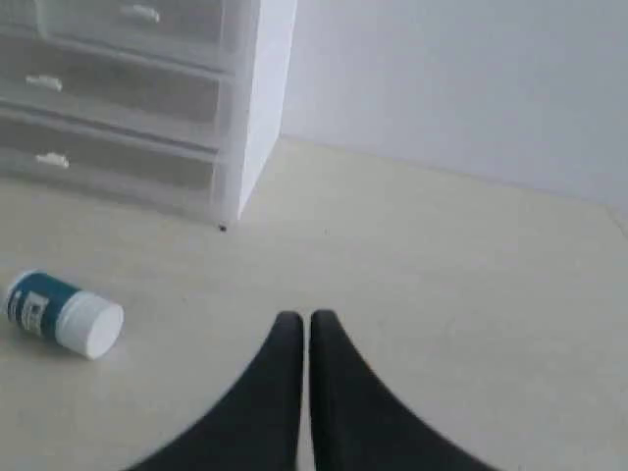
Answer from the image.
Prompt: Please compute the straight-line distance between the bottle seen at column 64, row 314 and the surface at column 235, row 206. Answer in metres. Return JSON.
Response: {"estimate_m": 0.195}

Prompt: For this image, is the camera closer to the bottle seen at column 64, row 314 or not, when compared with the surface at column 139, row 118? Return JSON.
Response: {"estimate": true}

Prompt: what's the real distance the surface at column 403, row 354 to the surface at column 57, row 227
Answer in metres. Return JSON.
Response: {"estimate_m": 0.314}

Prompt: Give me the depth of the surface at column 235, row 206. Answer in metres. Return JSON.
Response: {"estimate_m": 0.475}

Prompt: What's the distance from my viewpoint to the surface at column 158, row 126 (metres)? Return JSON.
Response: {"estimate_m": 0.436}

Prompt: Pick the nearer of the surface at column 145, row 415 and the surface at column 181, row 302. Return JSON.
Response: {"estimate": "surface at column 145, row 415"}

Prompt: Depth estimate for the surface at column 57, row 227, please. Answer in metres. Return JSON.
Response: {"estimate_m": 0.428}

